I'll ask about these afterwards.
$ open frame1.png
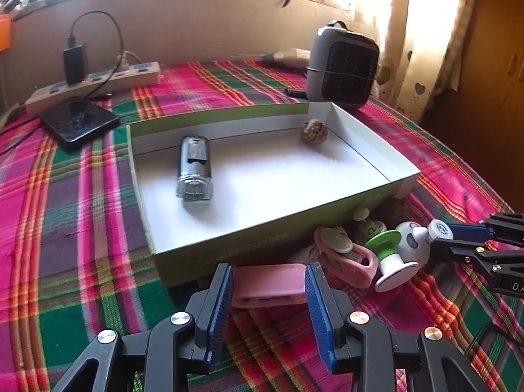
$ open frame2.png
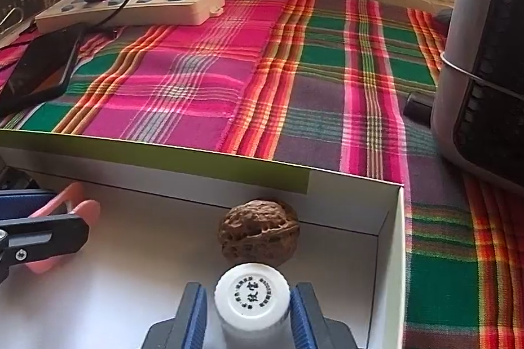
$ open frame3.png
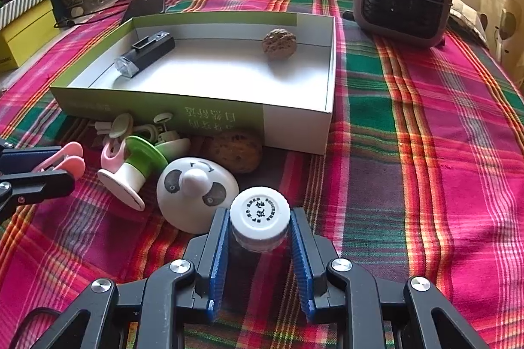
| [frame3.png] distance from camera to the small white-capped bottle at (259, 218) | 0.11 m |
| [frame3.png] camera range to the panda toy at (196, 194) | 0.13 m |
